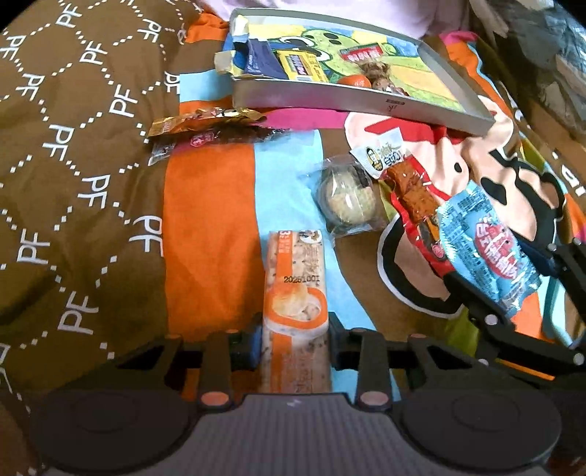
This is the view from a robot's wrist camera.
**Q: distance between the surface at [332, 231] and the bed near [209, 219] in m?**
0.097 metres

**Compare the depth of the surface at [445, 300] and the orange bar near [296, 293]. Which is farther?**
the surface at [445, 300]

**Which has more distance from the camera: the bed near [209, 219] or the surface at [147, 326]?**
the bed near [209, 219]

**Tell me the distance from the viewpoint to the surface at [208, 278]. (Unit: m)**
0.168 metres

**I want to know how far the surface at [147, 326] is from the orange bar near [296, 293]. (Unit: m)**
0.082 metres

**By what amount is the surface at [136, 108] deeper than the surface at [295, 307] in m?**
0.064 metres

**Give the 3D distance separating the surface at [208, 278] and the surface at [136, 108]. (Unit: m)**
0.181 metres

